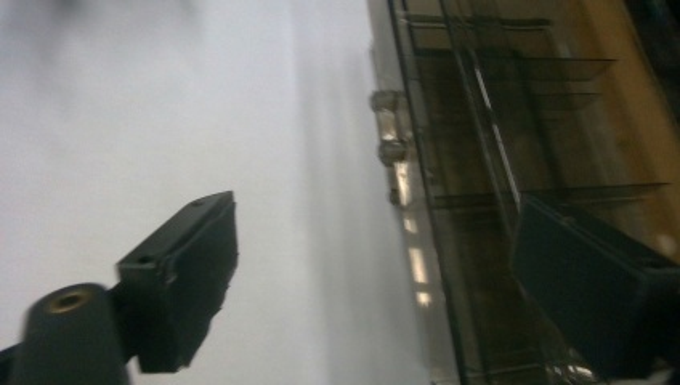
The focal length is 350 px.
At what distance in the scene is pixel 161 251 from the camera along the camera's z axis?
0.205 feet

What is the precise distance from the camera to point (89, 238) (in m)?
0.203

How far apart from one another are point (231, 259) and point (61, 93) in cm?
22.9

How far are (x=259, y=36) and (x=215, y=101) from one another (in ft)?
0.213

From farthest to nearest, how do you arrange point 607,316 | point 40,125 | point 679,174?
1. point 40,125
2. point 679,174
3. point 607,316

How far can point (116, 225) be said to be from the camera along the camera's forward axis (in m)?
0.207

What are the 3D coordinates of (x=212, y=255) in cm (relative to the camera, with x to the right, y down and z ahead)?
(-2.7, 1.4, 7.5)

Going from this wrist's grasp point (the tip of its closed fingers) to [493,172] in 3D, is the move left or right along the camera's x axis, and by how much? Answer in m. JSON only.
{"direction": "right", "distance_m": 0.053}

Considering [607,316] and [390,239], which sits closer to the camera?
[607,316]

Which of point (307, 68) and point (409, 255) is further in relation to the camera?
point (307, 68)

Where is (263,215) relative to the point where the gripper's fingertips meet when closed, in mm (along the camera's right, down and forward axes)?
(-57, 9, 109)

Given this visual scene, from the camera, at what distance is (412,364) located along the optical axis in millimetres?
206

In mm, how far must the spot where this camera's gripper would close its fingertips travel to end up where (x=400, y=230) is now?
124

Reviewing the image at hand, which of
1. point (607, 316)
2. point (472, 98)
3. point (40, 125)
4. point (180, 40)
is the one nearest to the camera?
point (607, 316)

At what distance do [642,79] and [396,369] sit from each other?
0.214 metres

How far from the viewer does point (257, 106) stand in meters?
0.245

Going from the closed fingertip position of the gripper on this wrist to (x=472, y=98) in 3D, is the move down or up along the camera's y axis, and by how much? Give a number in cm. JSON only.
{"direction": "up", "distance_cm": 4.7}

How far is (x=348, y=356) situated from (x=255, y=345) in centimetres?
5.4

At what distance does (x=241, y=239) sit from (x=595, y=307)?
183mm

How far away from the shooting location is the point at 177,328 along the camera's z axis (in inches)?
2.45

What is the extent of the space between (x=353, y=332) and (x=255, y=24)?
23.2 cm

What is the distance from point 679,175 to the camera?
18.0 centimetres

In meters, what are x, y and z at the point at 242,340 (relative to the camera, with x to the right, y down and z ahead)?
(-0.055, 0.085, 0.197)

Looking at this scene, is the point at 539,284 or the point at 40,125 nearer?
the point at 539,284

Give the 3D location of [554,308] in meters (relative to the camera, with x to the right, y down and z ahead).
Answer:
(0.050, 0.027, 0.080)

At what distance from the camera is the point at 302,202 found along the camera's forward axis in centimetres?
22.8

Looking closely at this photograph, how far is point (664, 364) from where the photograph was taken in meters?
0.065
